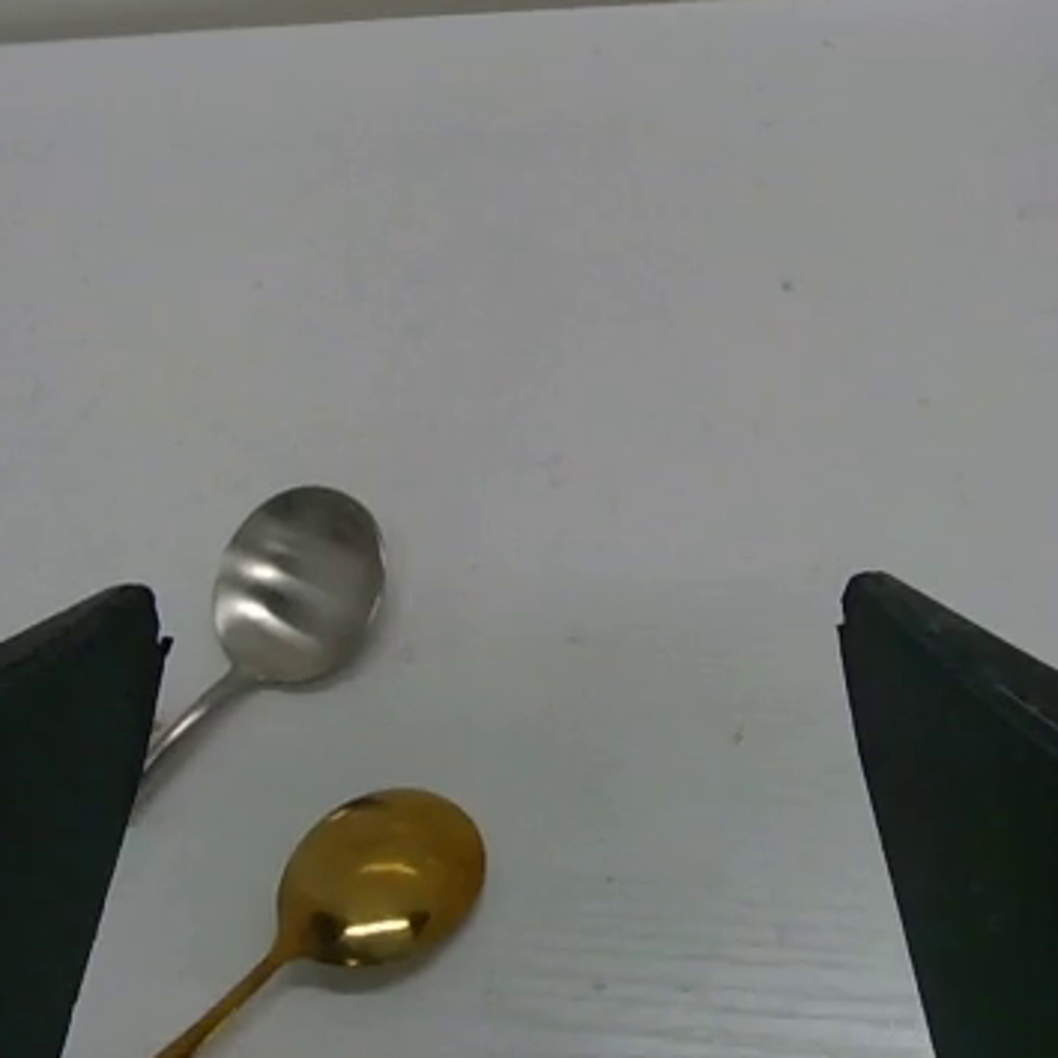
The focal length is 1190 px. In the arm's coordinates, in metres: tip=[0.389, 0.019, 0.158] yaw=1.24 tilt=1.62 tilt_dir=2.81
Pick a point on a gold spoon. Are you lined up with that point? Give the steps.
Gold spoon: pixel (378, 877)
Where the gripper would land if lowered vertically: (589, 974)
Offset right in the image ≈ -0.046 m
Offset up in the image ≈ 0.020 m
Image right, in the arm's axes = (cos(yaw), sin(yaw)) = (cos(1.24), sin(1.24)) = (0.325, 0.946)
Image up, in the arm's axes = (-sin(yaw), cos(yaw)) = (-0.946, 0.325)
Move = offset right * image right + offset up * image up = -0.046 * (0.325, 0.946) + 0.020 * (-0.946, 0.325) = (-0.034, -0.037) m
Goal = tip + move = (0.389, 0.019) + (-0.034, -0.037) = (0.355, -0.018) m
Length of the move = sqrt((-0.034)^2 + (-0.037)^2) = 0.050 m
Lined up (within 0.02 m)? 0.050 >= 0.02, so no
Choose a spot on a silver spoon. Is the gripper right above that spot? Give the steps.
Silver spoon: pixel (303, 575)
Where the gripper would land if lowered vertically: (589, 974)
Offset right in the image ≈ -0.067 m
Offset up in the image ≈ 0.089 m
Image right, in the arm's axes = (cos(yaw), sin(yaw)) = (cos(1.24), sin(1.24)) = (0.325, 0.946)
Image up, in the arm's axes = (-sin(yaw), cos(yaw)) = (-0.946, 0.325)
Move = offset right * image right + offset up * image up = -0.067 * (0.325, 0.946) + 0.089 * (-0.946, 0.325) = (-0.106, -0.034) m
Goal = tip + move = (0.389, 0.019) + (-0.106, -0.034) = (0.283, -0.015) m
Length of the move = sqrt((-0.106)^2 + (-0.034)^2) = 0.111 m
Lined up (within 0.02 m)? 0.111 >= 0.02, so no
